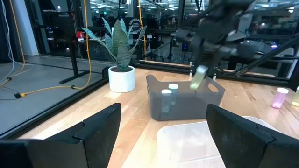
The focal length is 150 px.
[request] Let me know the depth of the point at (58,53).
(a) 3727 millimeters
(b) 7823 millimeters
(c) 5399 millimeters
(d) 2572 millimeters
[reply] (a) 3727 millimeters
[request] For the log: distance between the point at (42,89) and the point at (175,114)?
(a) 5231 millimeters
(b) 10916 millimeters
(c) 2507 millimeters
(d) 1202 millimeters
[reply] (c) 2507 millimeters
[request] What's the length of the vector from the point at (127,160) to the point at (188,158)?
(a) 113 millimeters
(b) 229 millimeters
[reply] (a) 113 millimeters
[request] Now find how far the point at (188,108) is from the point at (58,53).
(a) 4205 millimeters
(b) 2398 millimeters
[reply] (a) 4205 millimeters
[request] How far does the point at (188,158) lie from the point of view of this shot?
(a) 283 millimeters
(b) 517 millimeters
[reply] (a) 283 millimeters
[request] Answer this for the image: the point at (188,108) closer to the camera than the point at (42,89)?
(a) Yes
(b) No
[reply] (a) Yes
